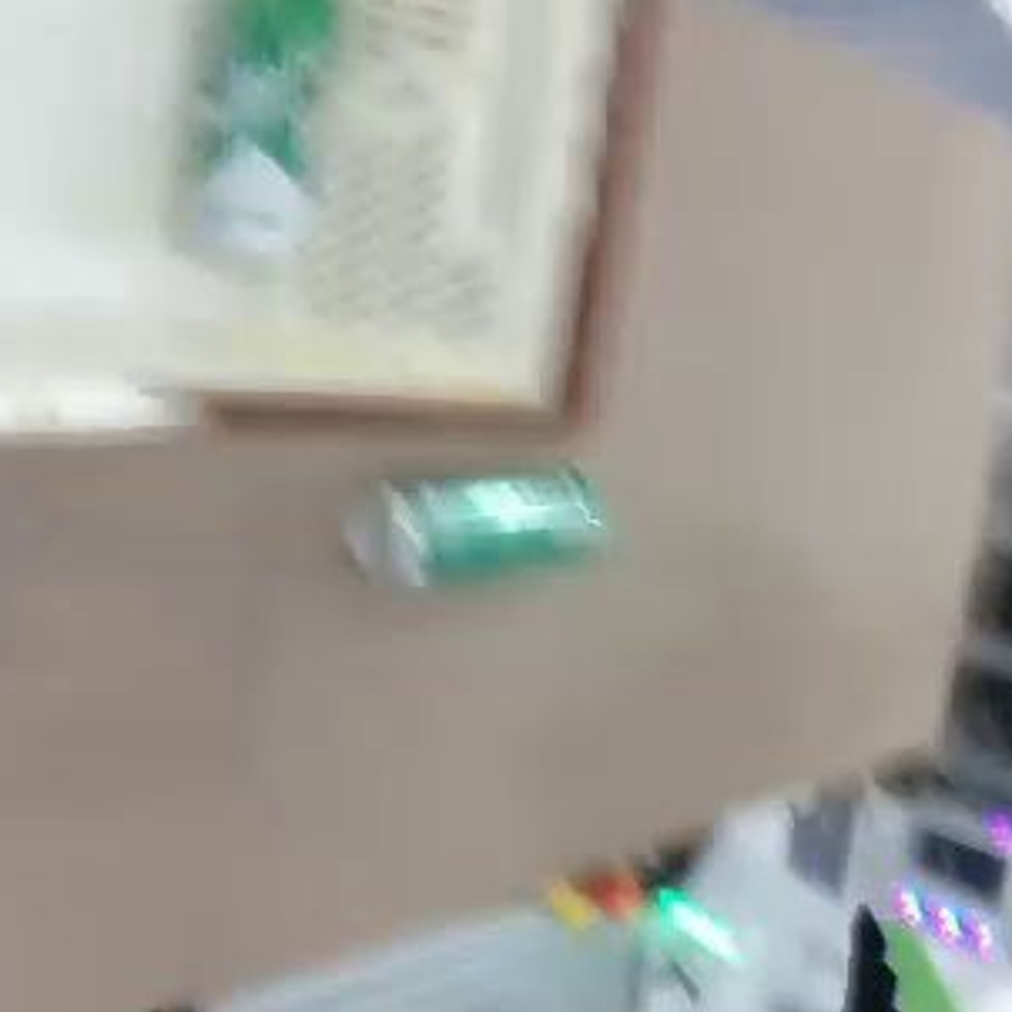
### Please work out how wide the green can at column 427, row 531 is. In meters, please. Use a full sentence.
For the green can at column 427, row 531, the width is 0.052 m.

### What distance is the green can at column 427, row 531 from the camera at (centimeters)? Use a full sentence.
Relative to the camera, the green can at column 427, row 531 sits at a depth of 58.0 cm.

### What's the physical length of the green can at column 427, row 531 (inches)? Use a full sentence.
Judging from the image, the green can at column 427, row 531 is about 5.4 in long.

